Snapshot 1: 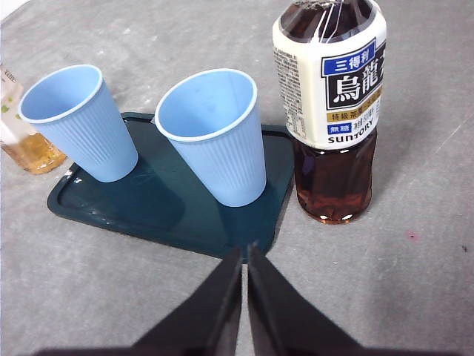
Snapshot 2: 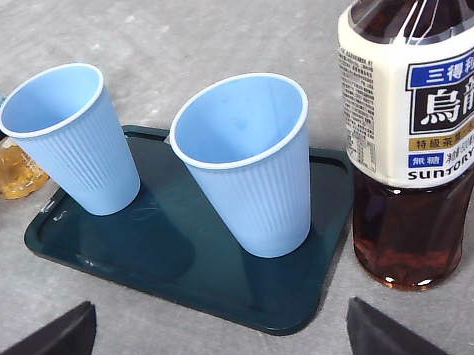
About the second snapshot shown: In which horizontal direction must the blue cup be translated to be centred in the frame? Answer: Right.
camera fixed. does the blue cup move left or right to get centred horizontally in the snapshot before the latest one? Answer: Right.
